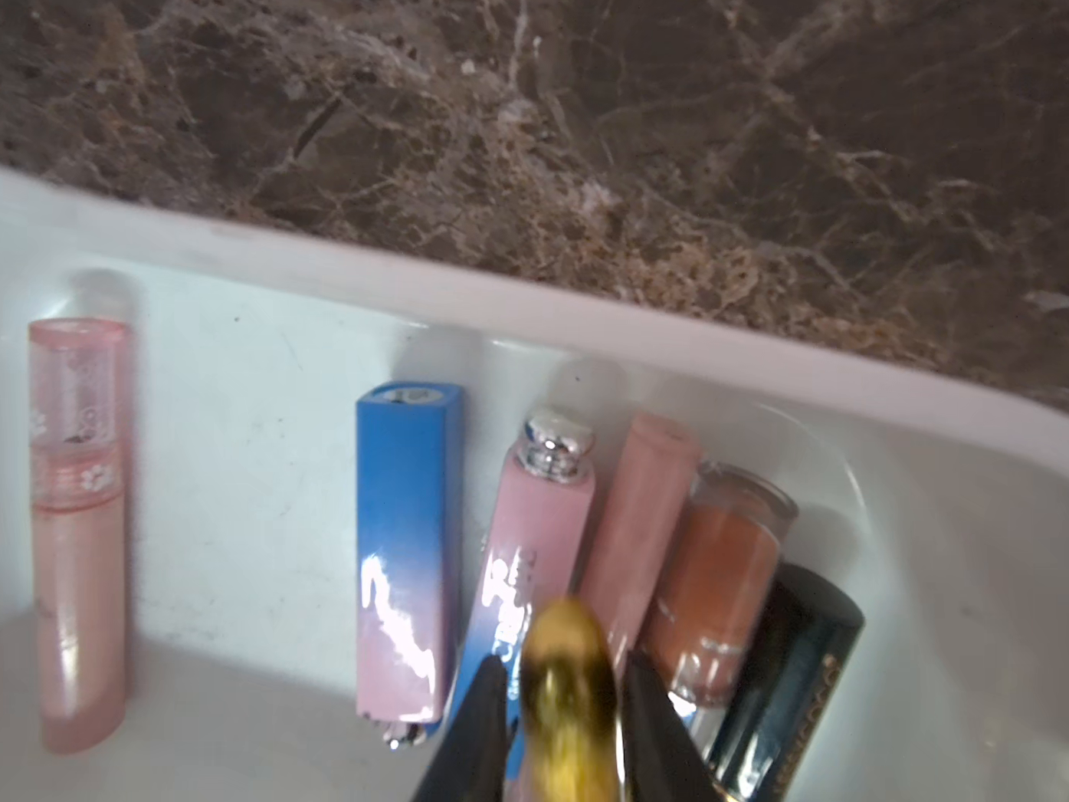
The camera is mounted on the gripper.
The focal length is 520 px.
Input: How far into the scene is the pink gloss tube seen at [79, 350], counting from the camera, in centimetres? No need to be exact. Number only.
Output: 12
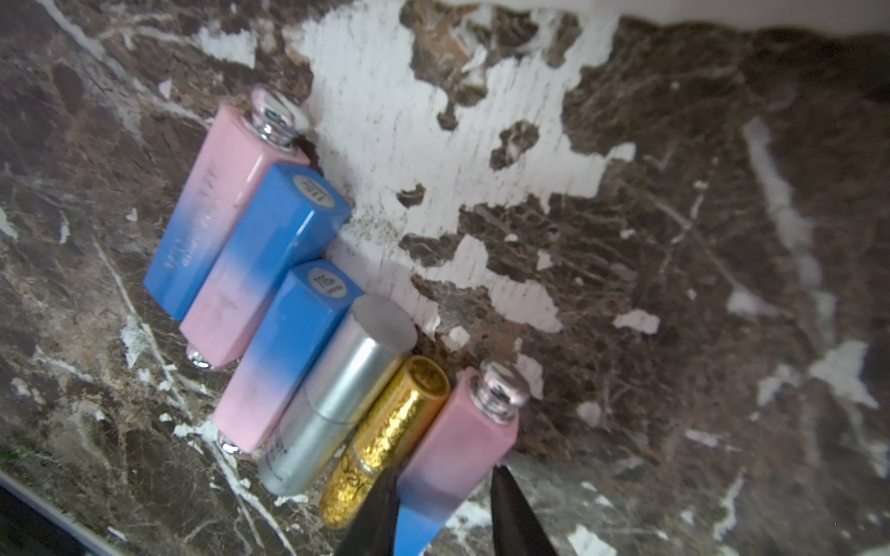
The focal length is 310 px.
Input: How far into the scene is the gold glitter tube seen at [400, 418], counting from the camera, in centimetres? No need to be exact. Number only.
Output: 10
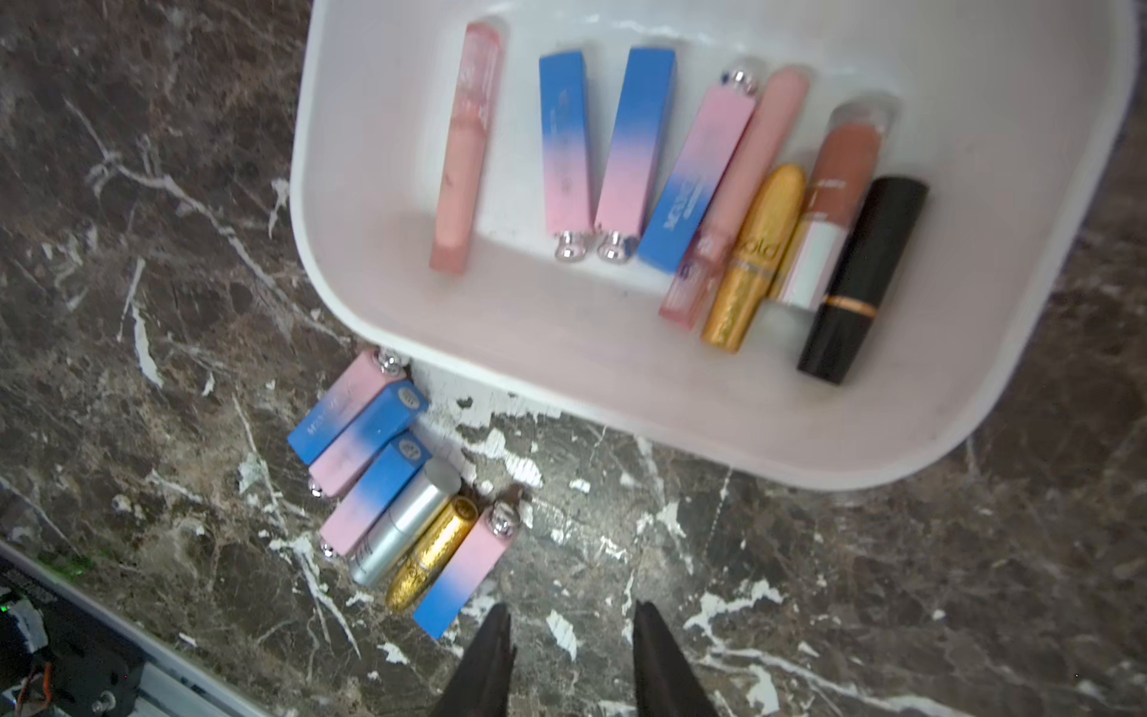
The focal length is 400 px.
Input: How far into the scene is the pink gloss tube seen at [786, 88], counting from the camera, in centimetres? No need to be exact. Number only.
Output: 16
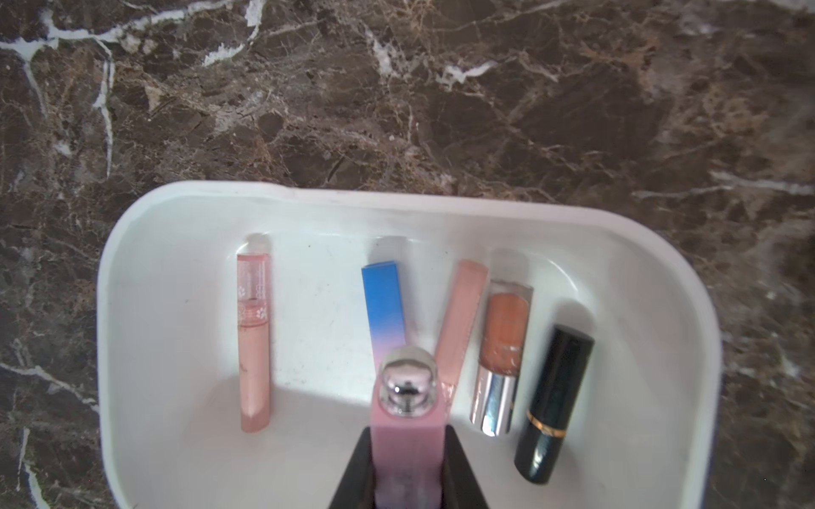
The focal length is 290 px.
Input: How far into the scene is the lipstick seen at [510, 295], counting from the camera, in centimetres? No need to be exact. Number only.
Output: 15
